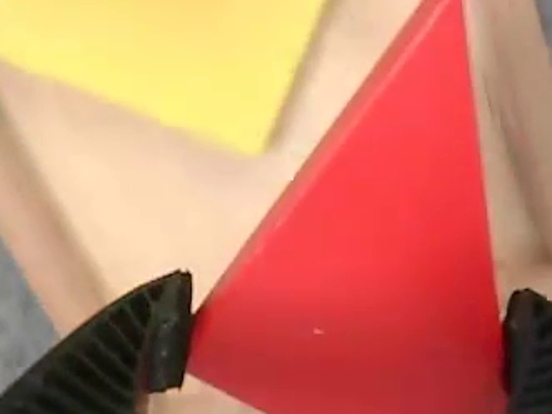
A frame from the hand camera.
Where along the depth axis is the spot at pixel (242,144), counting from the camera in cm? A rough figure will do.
Along the camera's viewing axis, the spot at pixel (242,144) is 16 cm out.

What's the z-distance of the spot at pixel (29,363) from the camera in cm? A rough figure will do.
The estimated depth of the spot at pixel (29,363) from the camera is 19 cm.

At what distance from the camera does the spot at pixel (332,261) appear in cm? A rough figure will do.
From the lens, the spot at pixel (332,261) is about 11 cm away.

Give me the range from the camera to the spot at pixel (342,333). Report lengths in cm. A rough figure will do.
The photo places the spot at pixel (342,333) at a depth of 11 cm.

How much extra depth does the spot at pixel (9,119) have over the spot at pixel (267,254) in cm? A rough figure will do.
From the viewpoint, the spot at pixel (9,119) is farther than the spot at pixel (267,254) by approximately 5 cm.

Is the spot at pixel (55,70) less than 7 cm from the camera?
No.

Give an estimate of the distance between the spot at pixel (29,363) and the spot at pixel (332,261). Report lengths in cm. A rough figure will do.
Measured in 3D, the distance from the spot at pixel (29,363) to the spot at pixel (332,261) is 11 cm.

